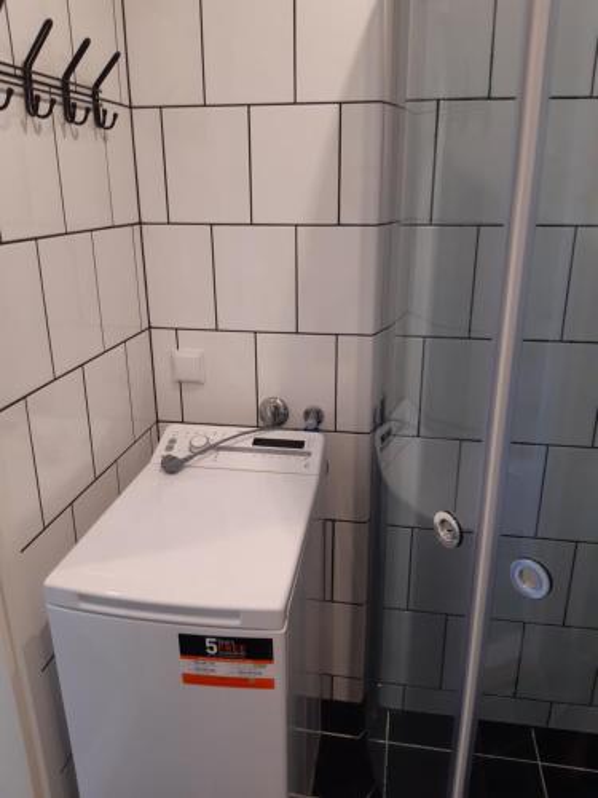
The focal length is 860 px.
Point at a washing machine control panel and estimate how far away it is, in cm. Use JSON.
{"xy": [244, 449], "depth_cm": 198.4}
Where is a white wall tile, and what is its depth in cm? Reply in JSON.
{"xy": [61, 441], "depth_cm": 170.4}
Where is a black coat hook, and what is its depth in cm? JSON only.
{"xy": [29, 74], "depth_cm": 150.3}
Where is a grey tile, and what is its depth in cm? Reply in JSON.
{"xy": [472, 161], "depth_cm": 151.8}
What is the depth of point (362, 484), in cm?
213.8
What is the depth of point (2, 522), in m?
1.520
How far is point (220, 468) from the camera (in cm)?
192.5
